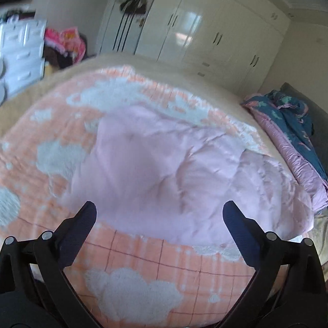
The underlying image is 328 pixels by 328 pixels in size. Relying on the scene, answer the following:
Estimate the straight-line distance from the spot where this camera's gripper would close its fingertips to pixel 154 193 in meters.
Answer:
0.035

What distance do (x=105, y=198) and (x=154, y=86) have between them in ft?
2.199

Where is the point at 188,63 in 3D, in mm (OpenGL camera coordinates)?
(422, 1685, -2215)

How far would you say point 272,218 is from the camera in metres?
0.229

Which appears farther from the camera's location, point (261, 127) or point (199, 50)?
point (199, 50)

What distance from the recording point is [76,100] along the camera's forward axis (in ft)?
1.295

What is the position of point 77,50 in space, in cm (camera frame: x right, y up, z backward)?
(-109.8, 144.7, -135.1)

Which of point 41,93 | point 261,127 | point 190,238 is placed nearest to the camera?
point 190,238

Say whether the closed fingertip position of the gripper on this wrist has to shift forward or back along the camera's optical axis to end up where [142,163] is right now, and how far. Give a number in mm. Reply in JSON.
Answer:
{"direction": "forward", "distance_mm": 45}

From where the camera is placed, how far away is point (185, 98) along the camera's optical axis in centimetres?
71.1

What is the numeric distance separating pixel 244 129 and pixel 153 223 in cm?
80.2

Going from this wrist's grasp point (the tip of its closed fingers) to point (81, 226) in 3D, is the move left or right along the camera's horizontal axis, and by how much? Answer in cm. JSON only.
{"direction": "left", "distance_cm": 4.6}

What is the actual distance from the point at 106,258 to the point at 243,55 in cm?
308.2

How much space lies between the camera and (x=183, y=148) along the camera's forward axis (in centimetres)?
25.5

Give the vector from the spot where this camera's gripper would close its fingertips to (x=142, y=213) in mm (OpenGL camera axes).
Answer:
(-18, -18, -20)

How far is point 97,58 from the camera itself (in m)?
0.862

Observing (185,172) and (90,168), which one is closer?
(90,168)

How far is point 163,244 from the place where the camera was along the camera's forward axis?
224mm

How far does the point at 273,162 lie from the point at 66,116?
61.9 cm

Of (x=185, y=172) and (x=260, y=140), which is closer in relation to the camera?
(x=185, y=172)

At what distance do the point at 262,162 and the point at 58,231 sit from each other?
1.454 ft

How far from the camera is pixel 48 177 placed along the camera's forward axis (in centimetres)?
21.6

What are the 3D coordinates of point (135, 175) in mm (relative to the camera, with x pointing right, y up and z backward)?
(-30, -13, -162)

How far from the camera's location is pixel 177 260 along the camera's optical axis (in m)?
0.213

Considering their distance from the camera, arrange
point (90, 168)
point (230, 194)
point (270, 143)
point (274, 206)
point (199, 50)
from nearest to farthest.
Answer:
1. point (90, 168)
2. point (230, 194)
3. point (274, 206)
4. point (270, 143)
5. point (199, 50)

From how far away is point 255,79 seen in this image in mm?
2243

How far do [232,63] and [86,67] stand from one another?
2.519 m
